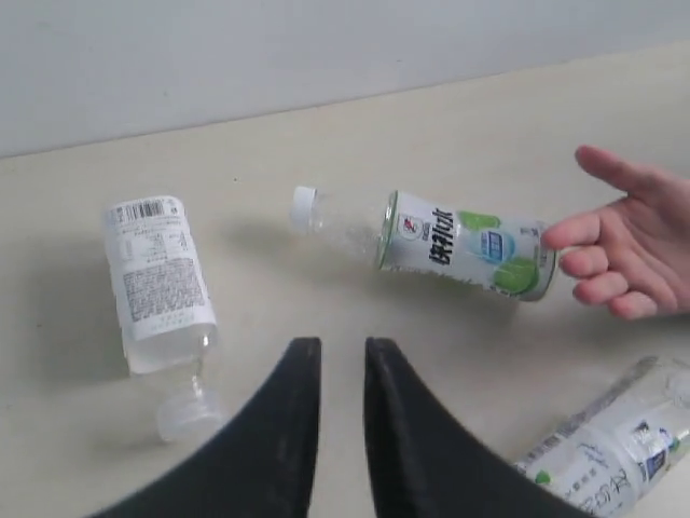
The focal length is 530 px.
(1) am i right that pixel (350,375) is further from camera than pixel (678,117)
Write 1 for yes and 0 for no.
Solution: 0
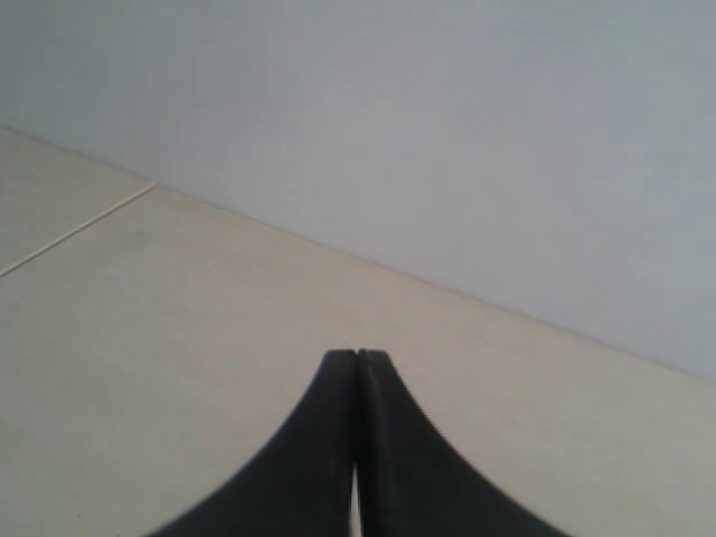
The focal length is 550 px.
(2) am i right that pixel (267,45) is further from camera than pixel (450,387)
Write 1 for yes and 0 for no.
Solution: 1
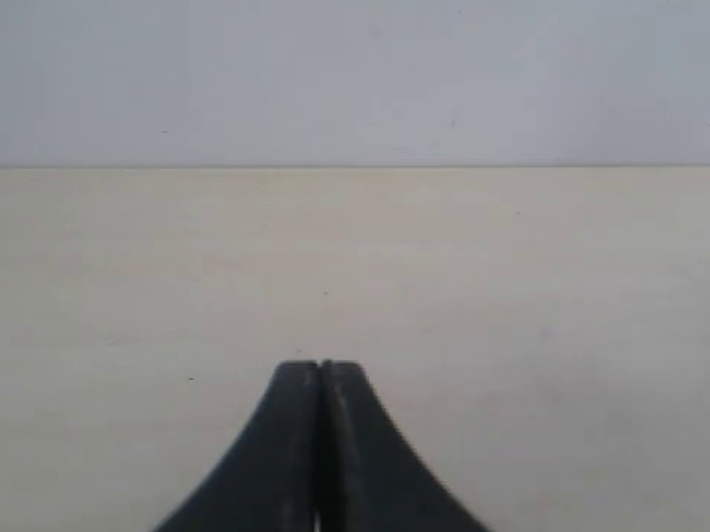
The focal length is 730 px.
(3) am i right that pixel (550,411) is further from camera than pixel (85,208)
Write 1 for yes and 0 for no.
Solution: 0
